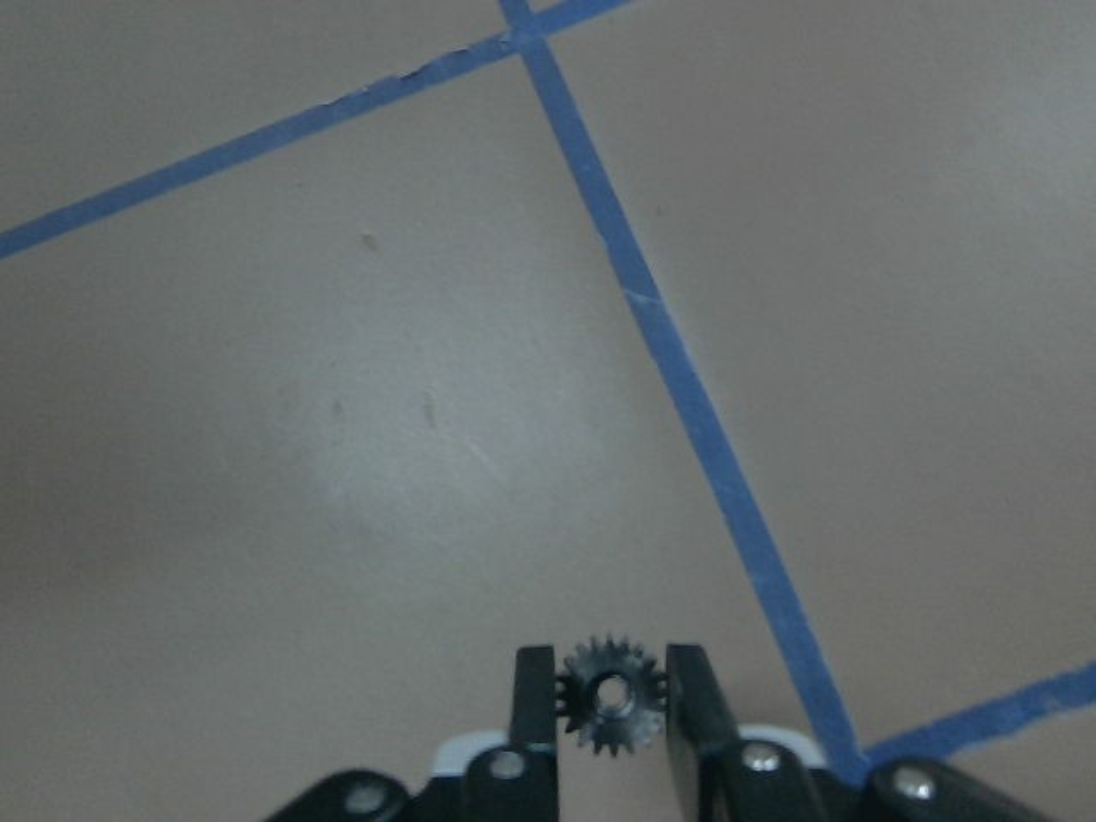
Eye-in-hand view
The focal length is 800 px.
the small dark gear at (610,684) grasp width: 1.8cm
